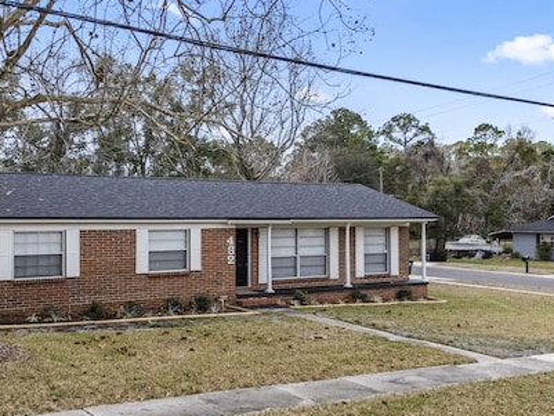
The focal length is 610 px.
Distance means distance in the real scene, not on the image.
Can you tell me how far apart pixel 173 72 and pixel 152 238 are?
7.07m

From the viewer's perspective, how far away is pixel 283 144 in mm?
28685

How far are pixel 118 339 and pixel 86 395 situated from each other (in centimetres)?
406

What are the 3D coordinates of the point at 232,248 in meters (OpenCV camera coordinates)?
(-1.19, 1.07, 16.39)

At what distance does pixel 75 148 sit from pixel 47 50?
24.3 meters

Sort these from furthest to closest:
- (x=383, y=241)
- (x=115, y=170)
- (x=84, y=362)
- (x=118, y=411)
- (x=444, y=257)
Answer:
(x=444, y=257), (x=115, y=170), (x=383, y=241), (x=84, y=362), (x=118, y=411)

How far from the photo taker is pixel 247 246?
17463mm

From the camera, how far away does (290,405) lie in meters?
6.81

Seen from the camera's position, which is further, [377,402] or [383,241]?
[383,241]

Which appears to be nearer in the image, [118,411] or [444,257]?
[118,411]

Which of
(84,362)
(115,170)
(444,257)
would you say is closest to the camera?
(84,362)

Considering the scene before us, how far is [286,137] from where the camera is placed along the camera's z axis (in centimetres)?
2914

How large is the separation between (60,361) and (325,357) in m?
3.98

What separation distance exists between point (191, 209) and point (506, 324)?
8106mm

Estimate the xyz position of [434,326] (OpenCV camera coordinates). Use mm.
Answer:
(3374, 2556, 13373)

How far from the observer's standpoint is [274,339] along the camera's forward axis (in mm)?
11142

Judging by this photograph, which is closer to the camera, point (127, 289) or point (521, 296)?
point (127, 289)

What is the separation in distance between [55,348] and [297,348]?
3941 millimetres

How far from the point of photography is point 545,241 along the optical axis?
148 ft

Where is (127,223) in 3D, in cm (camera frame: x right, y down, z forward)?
(-360, 37, 1462)

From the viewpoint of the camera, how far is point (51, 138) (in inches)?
1145

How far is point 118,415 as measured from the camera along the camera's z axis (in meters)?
6.21

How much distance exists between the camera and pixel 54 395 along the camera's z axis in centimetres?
681
